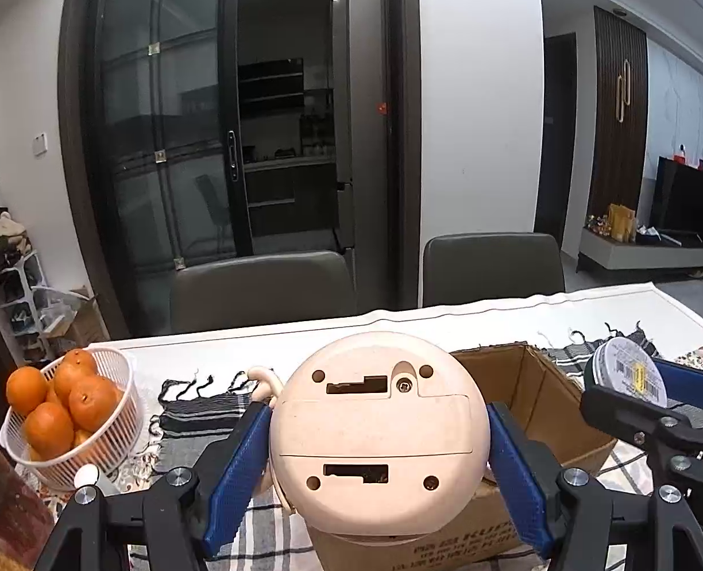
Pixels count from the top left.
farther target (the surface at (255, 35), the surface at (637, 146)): the surface at (255, 35)
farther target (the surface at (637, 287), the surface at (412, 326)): the surface at (637, 287)
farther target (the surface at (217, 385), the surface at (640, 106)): the surface at (640, 106)
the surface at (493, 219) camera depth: 1.51 m
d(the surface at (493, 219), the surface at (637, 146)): 2.05 m
